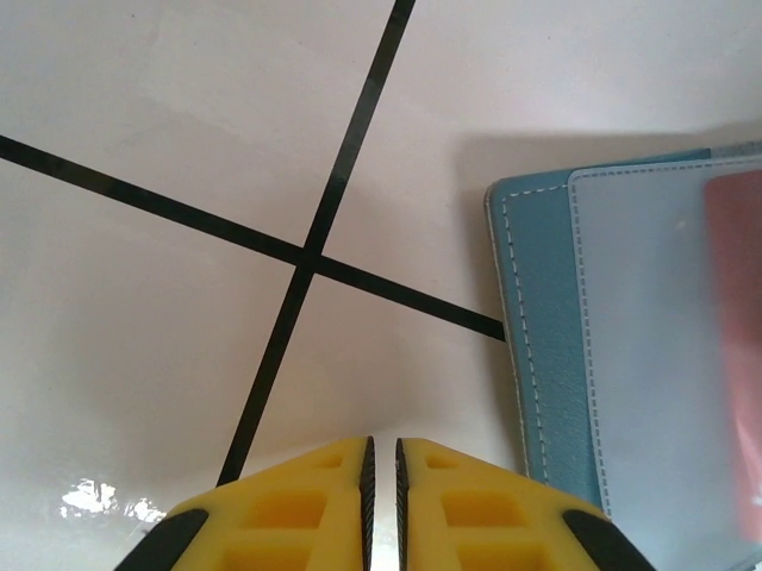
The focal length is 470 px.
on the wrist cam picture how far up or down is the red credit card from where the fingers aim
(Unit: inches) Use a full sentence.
Looking through the wrist camera, the vertical separation between the gripper's forward line and the red credit card is 0.2 in up.
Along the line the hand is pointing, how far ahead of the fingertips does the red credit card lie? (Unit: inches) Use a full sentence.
To be level with the red credit card, the gripper must still advance 0.8 in.
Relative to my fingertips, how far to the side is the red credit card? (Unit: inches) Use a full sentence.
Seen from the wrist camera, the red credit card is offset from the fingertips by 3.3 in to the right.
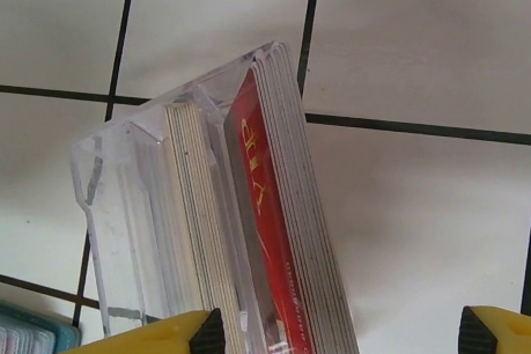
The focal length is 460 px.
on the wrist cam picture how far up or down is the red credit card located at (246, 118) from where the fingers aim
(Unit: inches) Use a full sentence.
Looking through the wrist camera, the vertical separation between the gripper's forward line and the red credit card located at (246, 118) is 1.0 in up.
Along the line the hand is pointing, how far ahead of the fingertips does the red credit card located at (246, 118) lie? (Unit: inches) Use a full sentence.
To be level with the red credit card located at (246, 118), the gripper must still advance 2.2 in.
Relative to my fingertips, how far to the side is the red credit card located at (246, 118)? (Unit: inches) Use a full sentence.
Seen from the wrist camera, the red credit card located at (246, 118) is offset from the fingertips by 1.0 in to the left.
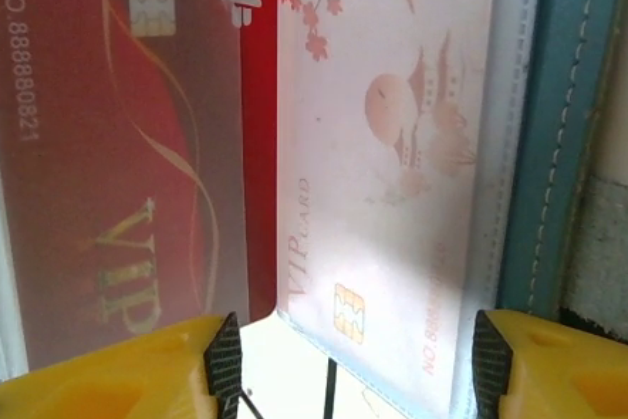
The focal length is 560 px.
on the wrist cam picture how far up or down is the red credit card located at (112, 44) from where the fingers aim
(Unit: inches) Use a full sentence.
Looking through the wrist camera, the vertical separation between the gripper's forward line and the red credit card located at (112, 44) is 1.6 in up.
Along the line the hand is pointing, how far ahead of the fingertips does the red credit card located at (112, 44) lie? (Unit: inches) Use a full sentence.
To be level with the red credit card located at (112, 44), the gripper must still advance 1.5 in.
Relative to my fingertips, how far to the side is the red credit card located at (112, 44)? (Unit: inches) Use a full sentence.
Seen from the wrist camera, the red credit card located at (112, 44) is offset from the fingertips by 1.9 in to the left.
